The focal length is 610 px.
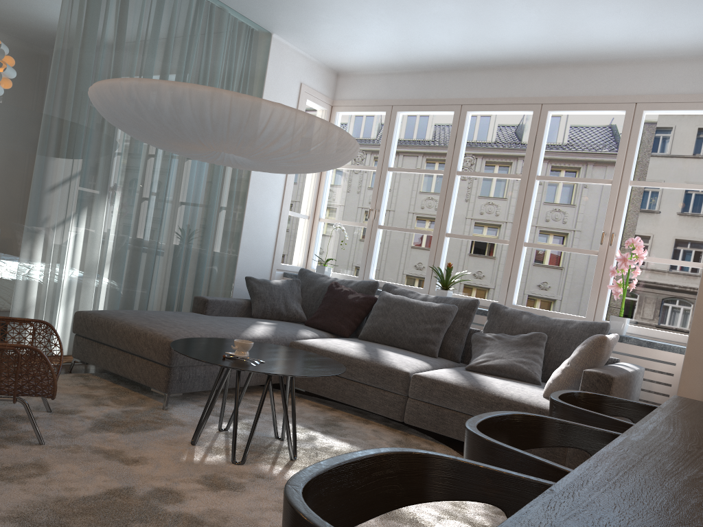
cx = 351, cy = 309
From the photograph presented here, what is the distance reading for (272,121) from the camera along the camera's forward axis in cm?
279

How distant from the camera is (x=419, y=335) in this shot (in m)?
4.32

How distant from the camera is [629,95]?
14.5 ft

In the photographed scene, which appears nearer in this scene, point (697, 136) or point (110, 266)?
point (110, 266)

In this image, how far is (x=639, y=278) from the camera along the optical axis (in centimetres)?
5415

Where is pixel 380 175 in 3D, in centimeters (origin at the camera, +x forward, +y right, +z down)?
(558, 27, -123)

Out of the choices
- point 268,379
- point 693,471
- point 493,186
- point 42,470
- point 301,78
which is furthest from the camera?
point 493,186

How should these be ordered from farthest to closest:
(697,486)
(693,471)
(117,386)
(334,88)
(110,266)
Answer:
(334,88)
(110,266)
(117,386)
(693,471)
(697,486)

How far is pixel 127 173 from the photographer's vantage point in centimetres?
422

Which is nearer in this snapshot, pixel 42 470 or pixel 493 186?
pixel 42 470

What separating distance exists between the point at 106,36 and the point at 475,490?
3.98 m

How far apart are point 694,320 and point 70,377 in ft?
12.0

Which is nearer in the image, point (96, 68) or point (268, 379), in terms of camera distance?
point (268, 379)

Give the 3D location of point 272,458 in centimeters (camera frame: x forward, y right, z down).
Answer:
(287, -37, 71)

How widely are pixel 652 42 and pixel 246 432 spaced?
3668 mm

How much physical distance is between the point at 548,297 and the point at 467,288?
8.26 m

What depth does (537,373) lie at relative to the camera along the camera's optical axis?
12.4 feet

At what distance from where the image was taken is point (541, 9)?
12.8 ft

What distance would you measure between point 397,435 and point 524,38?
2.96 meters

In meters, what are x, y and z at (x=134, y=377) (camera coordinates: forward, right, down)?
(3.53, -1.26, 0.39)

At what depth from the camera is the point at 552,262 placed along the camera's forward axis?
190 feet

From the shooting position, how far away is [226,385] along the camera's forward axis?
306cm

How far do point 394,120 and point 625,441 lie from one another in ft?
15.1
